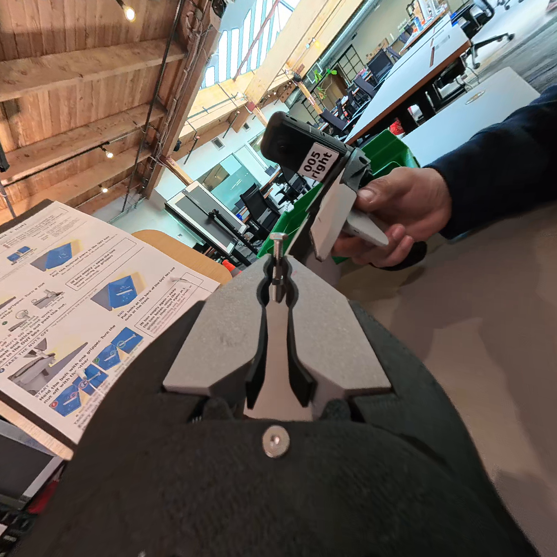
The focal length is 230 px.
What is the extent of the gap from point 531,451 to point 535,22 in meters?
4.900

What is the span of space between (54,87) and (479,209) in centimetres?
410.9

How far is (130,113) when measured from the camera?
168.37 inches

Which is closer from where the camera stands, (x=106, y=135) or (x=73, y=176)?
(x=106, y=135)

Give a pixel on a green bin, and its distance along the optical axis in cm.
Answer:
(385, 153), 45.7 cm

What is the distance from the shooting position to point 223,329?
8.2 cm

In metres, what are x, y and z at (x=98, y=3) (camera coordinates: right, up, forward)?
(-1.963, 2.996, 2.544)

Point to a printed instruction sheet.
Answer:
[75, 286]

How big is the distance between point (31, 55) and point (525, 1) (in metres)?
6.547

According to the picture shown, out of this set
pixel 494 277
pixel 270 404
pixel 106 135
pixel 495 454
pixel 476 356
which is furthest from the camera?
pixel 106 135

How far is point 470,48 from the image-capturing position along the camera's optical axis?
3271mm

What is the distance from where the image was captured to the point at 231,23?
3105 millimetres

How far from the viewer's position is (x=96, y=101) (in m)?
3.563

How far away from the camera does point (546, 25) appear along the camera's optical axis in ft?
8.007

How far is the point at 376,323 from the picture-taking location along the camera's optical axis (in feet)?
0.278

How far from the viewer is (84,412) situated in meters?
0.305

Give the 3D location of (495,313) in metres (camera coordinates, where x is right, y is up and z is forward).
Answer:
(0.174, -0.028, 0.188)

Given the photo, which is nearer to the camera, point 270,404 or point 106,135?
point 270,404

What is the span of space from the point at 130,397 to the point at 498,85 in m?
0.768

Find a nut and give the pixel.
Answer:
(277, 280)
